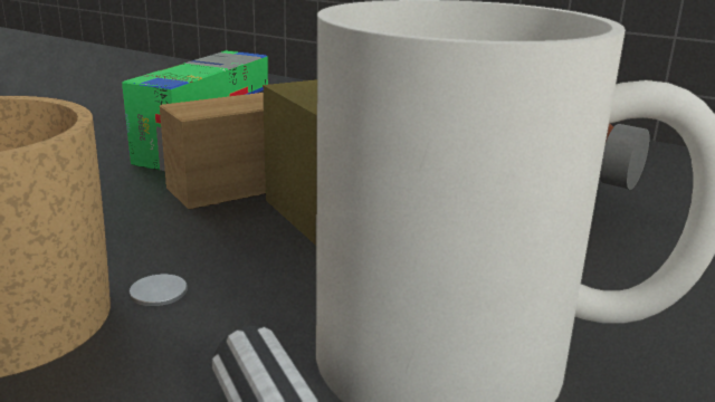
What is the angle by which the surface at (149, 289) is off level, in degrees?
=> 0°
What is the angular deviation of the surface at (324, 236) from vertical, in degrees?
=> 0°
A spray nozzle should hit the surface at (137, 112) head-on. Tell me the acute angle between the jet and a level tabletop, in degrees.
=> 0°
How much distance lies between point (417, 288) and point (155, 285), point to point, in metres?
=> 0.127 m
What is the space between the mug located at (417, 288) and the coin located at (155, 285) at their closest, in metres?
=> 0.058 m
